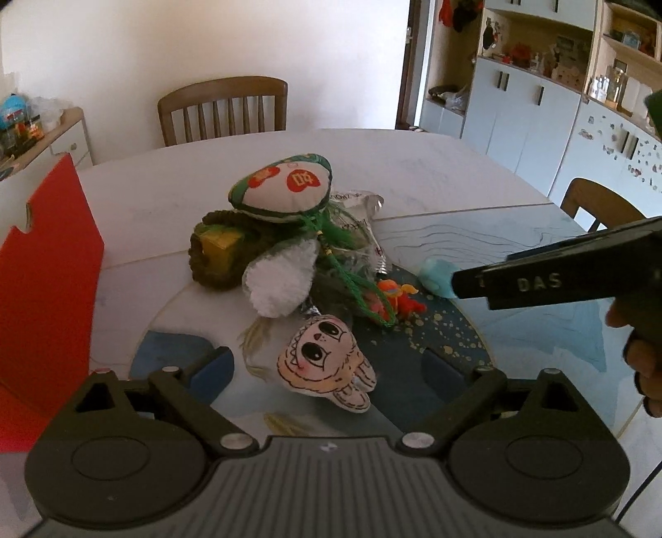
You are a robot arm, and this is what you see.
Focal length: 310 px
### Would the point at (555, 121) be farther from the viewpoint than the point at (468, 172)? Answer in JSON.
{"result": true}

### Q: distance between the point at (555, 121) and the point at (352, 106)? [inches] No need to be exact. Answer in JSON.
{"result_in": 54}

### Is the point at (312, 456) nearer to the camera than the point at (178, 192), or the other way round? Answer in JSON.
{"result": "point at (312, 456)"}

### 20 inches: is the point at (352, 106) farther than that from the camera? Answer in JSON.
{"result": true}

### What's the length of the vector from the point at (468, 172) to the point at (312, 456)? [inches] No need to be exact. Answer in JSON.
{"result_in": 16}

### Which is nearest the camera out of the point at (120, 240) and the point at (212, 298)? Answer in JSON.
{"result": "point at (212, 298)"}

